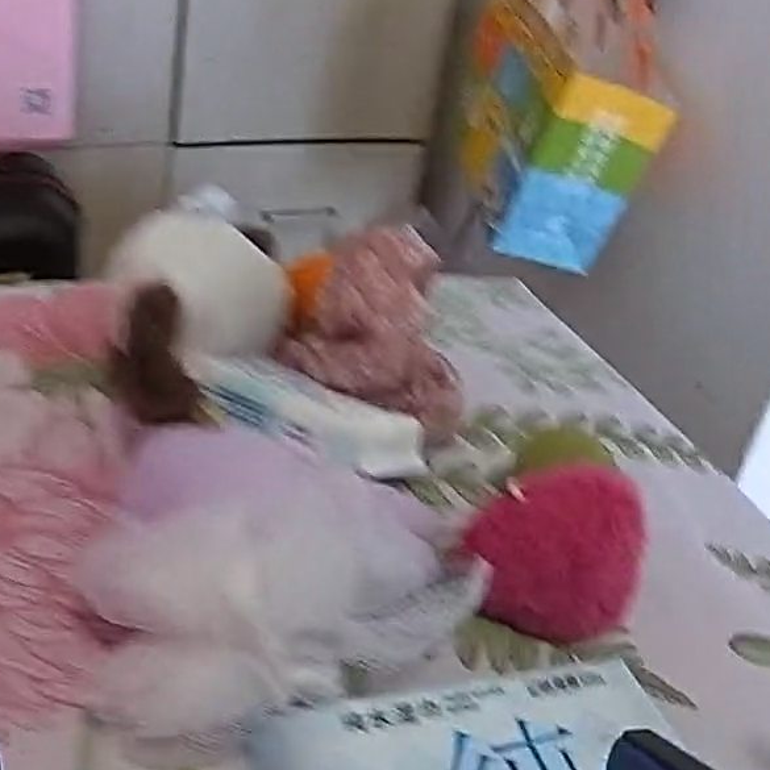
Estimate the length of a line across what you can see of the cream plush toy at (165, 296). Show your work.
True span ≈ 6.0 cm
Edges: (118, 244), (220, 356)
Apparent span = sqrt((220 - 118)^2 + (356 - 244)^2) = 151 px
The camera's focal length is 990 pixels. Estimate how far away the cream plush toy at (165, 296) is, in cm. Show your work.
Depth = focal length * true span / apparent span = 990 * 6.0 / 151 = 39.3 cm
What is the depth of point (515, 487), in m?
0.305
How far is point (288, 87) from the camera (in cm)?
109.5
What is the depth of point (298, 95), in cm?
110.4
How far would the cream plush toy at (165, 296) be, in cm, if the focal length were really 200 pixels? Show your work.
Depth = focal length * true span / apparent span = 200 * 6.0 / 151 = 7.9 cm
